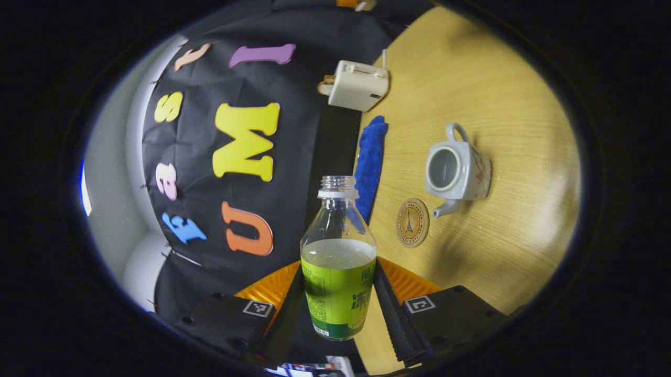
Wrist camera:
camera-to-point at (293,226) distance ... 63.8 cm
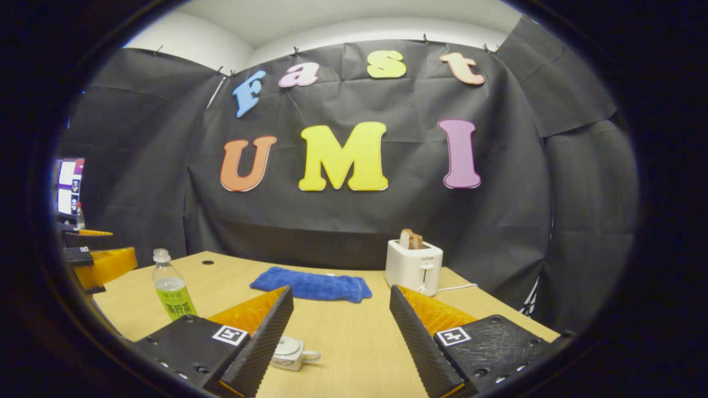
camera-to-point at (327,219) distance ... 74.2 cm
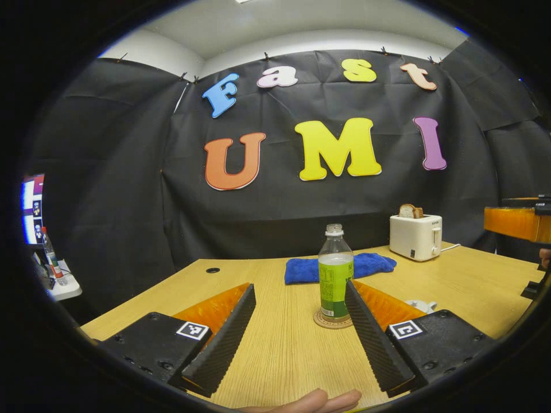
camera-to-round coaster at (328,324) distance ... 24.6 cm
